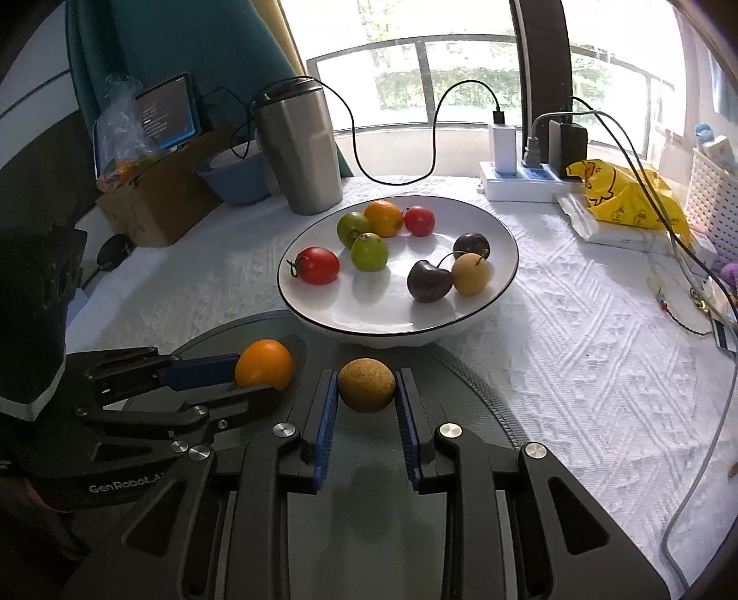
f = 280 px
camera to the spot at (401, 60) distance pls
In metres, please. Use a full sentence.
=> The distance from the camera to the spot at (401, 60) is 1.283 metres.
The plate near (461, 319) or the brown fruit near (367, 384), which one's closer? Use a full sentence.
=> Checking the brown fruit near (367, 384) against the plate near (461, 319), the one with less depth is the brown fruit.
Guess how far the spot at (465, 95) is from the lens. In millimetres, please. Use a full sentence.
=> Along the camera's viewing axis, the spot at (465, 95) is 1353 millimetres out.
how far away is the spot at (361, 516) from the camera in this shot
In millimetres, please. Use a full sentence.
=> Looking through the camera, the spot at (361, 516) is about 106 millimetres away.
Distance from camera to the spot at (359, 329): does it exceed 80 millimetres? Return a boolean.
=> true
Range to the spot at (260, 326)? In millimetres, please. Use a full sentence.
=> Seen from the camera, the spot at (260, 326) lies at a depth of 212 millimetres.
